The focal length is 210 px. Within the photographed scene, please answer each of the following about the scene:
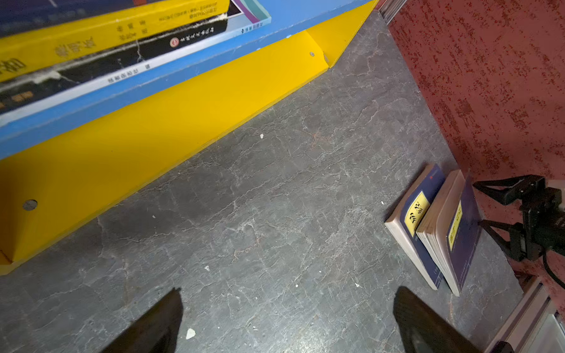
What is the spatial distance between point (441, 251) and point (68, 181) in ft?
1.620

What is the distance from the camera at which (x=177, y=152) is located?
0.263 meters

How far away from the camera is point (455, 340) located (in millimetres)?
63

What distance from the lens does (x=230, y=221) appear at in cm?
26.9

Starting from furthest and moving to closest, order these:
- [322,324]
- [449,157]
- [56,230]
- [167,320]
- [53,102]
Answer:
[449,157]
[322,324]
[56,230]
[53,102]
[167,320]

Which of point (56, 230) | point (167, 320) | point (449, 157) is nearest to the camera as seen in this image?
point (167, 320)

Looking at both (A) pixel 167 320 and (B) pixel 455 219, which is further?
(B) pixel 455 219

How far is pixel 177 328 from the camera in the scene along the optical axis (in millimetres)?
92

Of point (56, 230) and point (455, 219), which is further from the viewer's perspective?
point (455, 219)

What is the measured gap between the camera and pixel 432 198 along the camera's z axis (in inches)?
15.76

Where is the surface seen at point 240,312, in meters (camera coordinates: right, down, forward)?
(-0.047, 0.145, 0.242)

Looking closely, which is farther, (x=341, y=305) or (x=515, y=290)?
(x=515, y=290)

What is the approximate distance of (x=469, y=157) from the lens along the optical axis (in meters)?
0.529

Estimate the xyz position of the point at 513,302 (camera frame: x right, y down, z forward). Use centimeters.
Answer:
(45.9, 23.5, 40.7)

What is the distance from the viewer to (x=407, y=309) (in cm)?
8.3

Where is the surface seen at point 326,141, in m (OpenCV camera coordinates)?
(0.076, -0.057, 0.367)

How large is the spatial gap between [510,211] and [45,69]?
752 millimetres

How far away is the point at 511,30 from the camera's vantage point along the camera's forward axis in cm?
42.1

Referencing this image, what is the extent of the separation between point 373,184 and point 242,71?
11.05 inches

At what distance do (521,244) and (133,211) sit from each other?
57.5 centimetres

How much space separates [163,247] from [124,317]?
0.213 feet

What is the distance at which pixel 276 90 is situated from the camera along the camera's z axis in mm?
347

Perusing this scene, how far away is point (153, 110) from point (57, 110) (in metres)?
0.163
